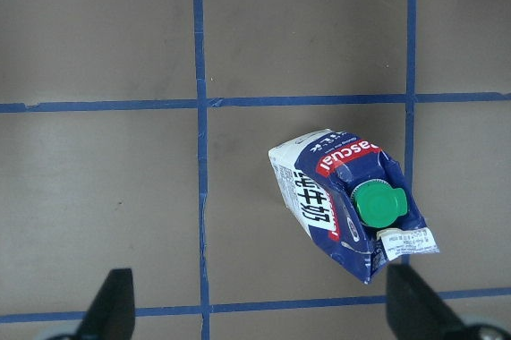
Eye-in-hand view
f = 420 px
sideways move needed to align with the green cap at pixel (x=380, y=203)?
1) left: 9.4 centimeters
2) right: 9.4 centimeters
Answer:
2)
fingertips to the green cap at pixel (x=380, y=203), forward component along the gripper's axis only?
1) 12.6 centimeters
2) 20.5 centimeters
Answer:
1)
